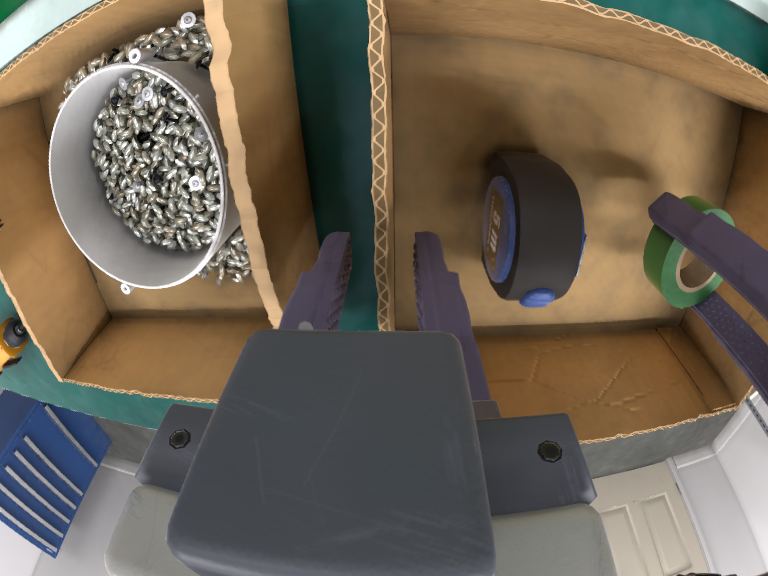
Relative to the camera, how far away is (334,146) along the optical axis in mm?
192

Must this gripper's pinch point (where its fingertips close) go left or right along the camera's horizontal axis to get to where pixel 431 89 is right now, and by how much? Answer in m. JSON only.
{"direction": "right", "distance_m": 0.025}

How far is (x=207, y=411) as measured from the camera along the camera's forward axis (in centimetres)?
6.4

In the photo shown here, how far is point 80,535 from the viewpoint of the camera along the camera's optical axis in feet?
4.726

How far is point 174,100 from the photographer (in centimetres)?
16.3

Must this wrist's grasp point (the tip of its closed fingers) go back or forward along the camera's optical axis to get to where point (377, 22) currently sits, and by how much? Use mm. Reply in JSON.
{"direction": "back", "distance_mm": 89}

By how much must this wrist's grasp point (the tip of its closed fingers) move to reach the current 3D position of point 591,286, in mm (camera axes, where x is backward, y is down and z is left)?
(-63, 17, -147)

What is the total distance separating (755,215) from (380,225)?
0.263 m

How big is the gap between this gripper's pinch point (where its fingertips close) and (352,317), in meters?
0.098

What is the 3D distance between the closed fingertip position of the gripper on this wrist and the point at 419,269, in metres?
0.039

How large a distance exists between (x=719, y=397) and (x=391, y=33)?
0.315 metres

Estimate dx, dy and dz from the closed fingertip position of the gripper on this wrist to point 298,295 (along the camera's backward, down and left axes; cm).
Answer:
(5.0, 2.1, 2.7)

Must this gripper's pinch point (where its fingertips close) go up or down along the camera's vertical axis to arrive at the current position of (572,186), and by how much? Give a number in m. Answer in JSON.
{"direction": "up", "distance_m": 0.027}

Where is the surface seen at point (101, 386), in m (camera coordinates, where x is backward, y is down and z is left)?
(-0.196, 0.069, 0.197)

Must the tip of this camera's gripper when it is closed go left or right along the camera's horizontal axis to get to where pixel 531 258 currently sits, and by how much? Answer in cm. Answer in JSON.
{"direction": "right", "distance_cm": 6.4}

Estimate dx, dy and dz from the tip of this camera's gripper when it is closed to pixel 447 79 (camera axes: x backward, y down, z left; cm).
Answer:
(0.0, -9.0, -3.4)

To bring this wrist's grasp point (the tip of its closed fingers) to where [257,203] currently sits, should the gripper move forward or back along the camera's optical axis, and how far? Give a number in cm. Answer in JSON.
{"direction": "back", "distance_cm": 3.9}

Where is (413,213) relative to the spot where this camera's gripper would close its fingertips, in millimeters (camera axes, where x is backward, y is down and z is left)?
(-42, -25, -18)

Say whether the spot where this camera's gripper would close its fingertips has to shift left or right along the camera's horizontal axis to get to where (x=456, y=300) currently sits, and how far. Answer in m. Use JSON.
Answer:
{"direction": "right", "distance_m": 0.023}

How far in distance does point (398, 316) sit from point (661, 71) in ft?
0.762
